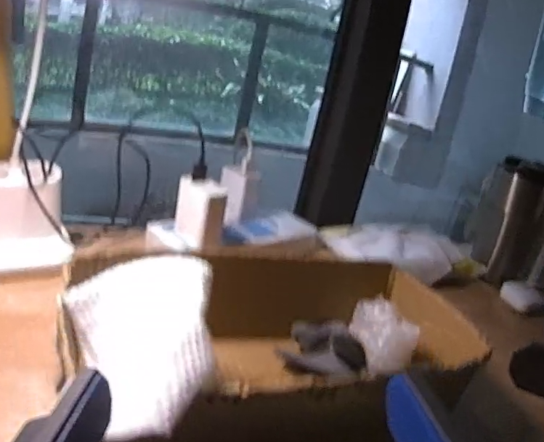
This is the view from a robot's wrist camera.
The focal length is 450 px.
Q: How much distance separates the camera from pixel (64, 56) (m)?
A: About 0.484 m.
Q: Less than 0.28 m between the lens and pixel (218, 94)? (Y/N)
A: N.
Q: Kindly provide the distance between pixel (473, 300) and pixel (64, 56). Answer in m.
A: Around 0.578 m, point to point.
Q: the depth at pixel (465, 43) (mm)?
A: Maybe 2029 mm.
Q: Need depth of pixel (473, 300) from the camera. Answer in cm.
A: Its depth is about 48.9 cm.
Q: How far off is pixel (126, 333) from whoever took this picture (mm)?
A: 200 mm, roughly.
